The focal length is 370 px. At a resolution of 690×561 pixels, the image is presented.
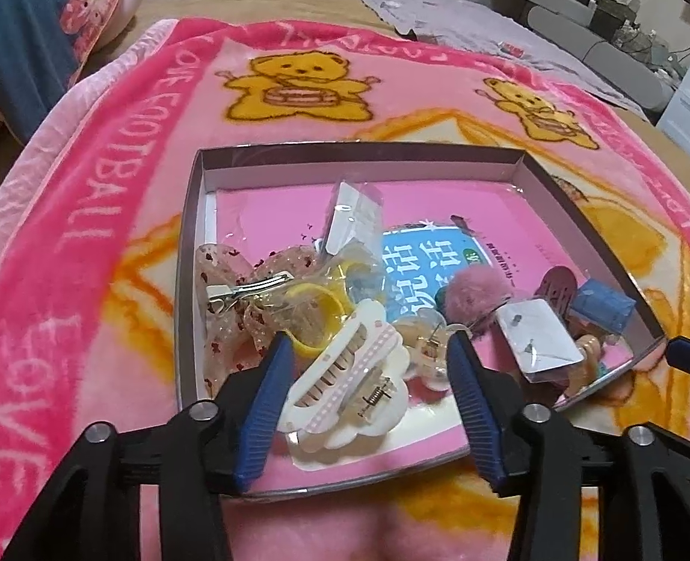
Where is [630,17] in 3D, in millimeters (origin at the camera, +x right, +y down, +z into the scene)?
(1661, -1506, 1249)

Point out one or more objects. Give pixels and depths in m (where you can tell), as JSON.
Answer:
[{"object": "earring card", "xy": [539, 341], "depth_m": 0.193}, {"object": "pink pompom", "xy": [468, 292], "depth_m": 0.207}, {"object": "yellow ring", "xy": [318, 310]}, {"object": "pink fleece blanket", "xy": [86, 204], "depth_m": 0.245}, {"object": "shallow grey tray", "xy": [187, 253], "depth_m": 0.197}]

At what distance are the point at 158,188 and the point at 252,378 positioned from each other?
0.24 meters

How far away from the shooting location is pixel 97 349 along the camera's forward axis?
0.593 ft

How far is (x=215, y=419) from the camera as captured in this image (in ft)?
0.25

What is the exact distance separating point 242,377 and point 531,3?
109.60 inches

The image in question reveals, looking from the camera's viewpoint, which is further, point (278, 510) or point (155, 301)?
point (155, 301)

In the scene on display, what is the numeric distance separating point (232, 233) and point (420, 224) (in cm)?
14.0

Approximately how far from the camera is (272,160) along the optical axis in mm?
268

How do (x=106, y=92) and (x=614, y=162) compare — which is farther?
(x=614, y=162)

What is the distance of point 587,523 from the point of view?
145 millimetres

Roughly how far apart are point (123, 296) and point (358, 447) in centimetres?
16.7

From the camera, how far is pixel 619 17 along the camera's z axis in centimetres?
129.8

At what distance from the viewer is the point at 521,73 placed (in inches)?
23.15

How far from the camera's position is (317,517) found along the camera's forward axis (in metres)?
0.15

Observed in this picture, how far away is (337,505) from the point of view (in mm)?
152

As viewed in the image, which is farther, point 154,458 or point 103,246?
point 103,246

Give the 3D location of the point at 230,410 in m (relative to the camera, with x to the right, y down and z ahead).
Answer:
(-0.028, 0.031, 0.082)
